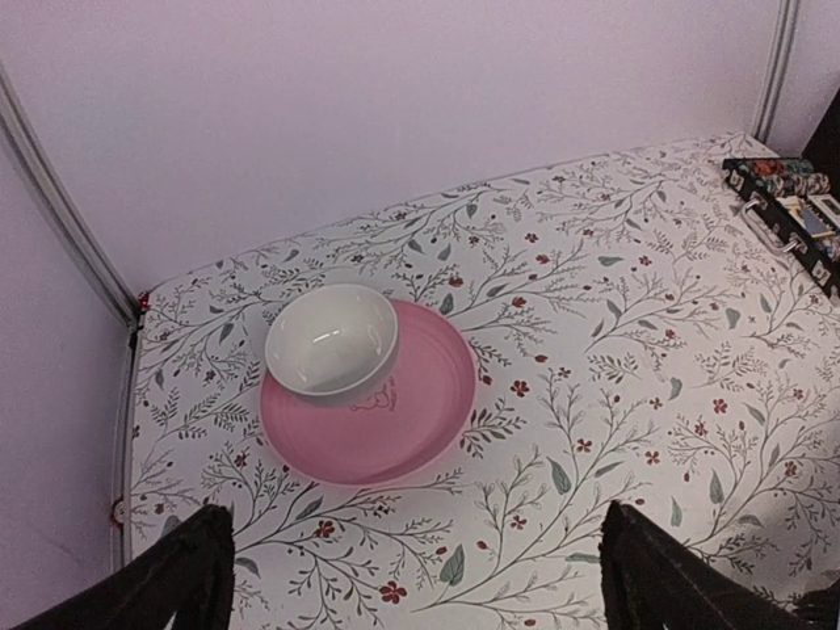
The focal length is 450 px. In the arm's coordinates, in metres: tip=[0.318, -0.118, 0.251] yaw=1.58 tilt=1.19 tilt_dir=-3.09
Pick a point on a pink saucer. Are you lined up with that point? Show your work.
Pink saucer: at (374, 440)
Spot straight below the gripper: (450, 608)
Offset right in the image: about -0.061 m
Offset up in the image: about 0.143 m
Image right, in the arm's axes = (cos(yaw), sin(yaw)) = (cos(1.58), sin(1.58)) = (-0.009, 1.000)
Image up, in the arm's axes = (-sin(yaw), cos(yaw)) = (-1.000, -0.009)
Move = offset right * image right + offset up * image up = -0.061 * (-0.009, 1.000) + 0.143 * (-1.000, -0.009) = (-0.142, -0.062) m
New position = tip + move = (0.318, -0.118) + (-0.142, -0.062) = (0.176, -0.180) m
Distance to move = sqrt((-0.142)^2 + (-0.062)^2) = 0.155 m
Lined up (within 0.02 m)? 0.155 >= 0.02, so no
